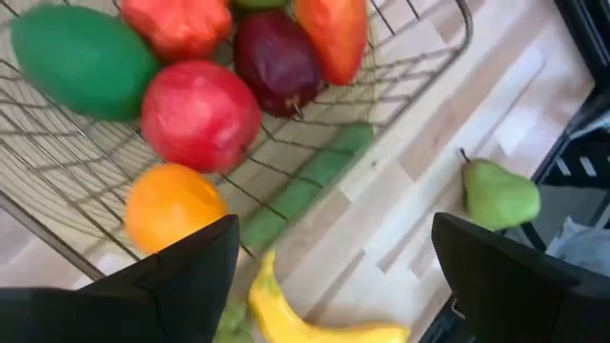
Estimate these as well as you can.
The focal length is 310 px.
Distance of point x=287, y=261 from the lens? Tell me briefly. Estimated at 30.4 cm.
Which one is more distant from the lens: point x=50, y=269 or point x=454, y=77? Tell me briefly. Point x=454, y=77, I'd say.
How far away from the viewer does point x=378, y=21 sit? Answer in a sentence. It's roughly 34.6 cm from the lens.
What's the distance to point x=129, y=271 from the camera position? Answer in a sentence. Its depth is about 6.6 cm.
